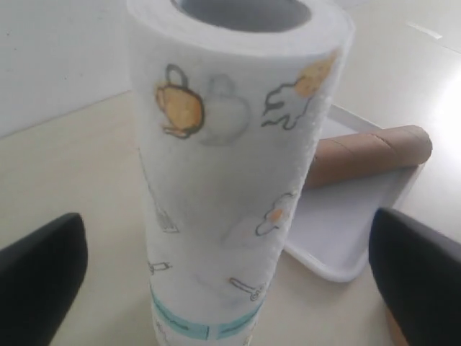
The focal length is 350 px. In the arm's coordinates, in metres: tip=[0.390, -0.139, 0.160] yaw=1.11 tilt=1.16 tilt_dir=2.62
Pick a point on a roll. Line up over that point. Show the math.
Roll: pixel (231, 166)
Where the gripper would land: below the picture
Gap right in the picture ~ -0.004 m
Gap up in the picture ~ 0.021 m
Picture right, in the arm's axes = (cos(yaw), sin(yaw)) = (cos(1.11), sin(1.11)) = (0.445, 0.896)
Picture up, in the arm's axes = (-sin(yaw), cos(yaw)) = (-0.896, 0.445)
Move = gap right * picture right + gap up * picture up = -0.004 * (0.445, 0.896) + 0.021 * (-0.896, 0.445) = (-0.021, 0.006) m
Target = tip + move = (0.390, -0.139) + (-0.021, 0.006) = (0.369, -0.133) m
Distance to move = sqrt((-0.021)**2 + 0.006**2) = 0.022 m
Already lined up (within 0.02 m)? 0.022 >= 0.02, so no
